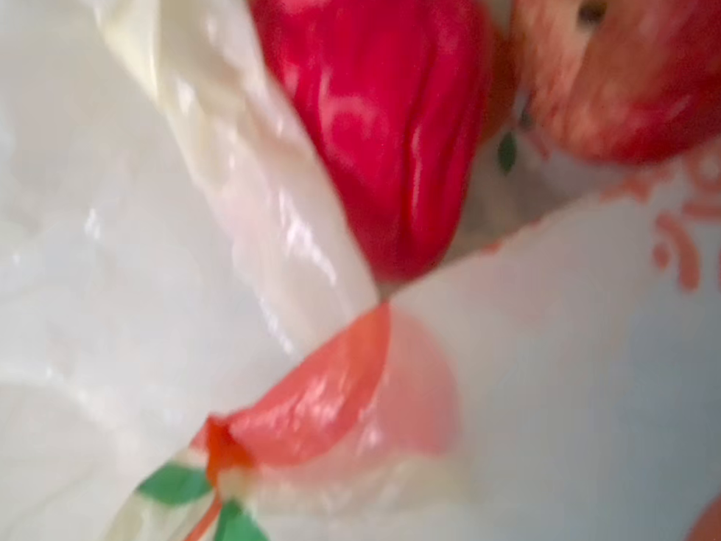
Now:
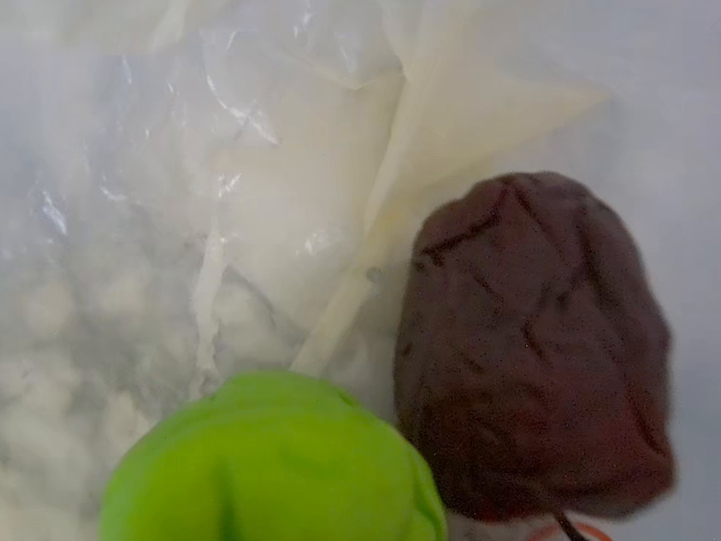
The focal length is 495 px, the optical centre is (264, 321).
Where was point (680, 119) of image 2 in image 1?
out of view
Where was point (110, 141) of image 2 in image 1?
out of view
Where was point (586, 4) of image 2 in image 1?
out of view
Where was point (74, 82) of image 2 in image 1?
out of view
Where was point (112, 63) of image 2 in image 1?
out of view
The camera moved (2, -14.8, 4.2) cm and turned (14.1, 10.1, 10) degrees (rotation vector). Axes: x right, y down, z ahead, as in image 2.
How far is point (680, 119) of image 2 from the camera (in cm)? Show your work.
In image 1: out of view, so can't triangulate
Depth by eye ≈ 17.4 cm
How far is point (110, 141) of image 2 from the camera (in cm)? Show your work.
In image 1: out of view, so can't triangulate
Depth by eye ≈ 17.2 cm
